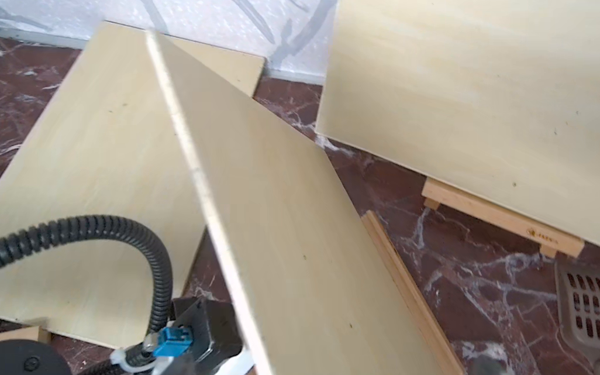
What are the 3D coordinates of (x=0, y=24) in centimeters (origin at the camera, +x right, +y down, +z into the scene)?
(-58.2, -30.1, 79.2)

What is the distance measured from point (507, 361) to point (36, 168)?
0.673 metres

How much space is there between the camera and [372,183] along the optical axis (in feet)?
1.878

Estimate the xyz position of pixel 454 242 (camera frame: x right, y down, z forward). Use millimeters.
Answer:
(210, 67, 526)

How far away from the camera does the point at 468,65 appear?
418mm

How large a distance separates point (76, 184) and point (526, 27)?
0.607m

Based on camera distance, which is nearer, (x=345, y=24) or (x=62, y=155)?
(x=345, y=24)

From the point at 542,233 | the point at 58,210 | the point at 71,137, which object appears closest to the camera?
the point at 542,233

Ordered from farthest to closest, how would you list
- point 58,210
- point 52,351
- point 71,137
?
point 71,137 > point 58,210 > point 52,351

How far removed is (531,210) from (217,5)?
0.528m

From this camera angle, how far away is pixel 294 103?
0.643 meters

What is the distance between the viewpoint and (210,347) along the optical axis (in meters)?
0.235

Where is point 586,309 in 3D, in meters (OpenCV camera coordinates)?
(0.342, 0.134, 0.460)

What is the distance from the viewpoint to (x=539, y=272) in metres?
0.499

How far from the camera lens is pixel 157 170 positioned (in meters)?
0.600

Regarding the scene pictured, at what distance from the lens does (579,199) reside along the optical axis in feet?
1.427

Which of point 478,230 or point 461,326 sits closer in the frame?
point 461,326

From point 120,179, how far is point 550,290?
59.9cm

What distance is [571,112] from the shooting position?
39.4 cm

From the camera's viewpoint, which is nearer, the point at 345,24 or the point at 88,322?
the point at 345,24

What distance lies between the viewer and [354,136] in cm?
53.1

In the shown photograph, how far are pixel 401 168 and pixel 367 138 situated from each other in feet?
0.279

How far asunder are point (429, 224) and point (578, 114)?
0.729 feet
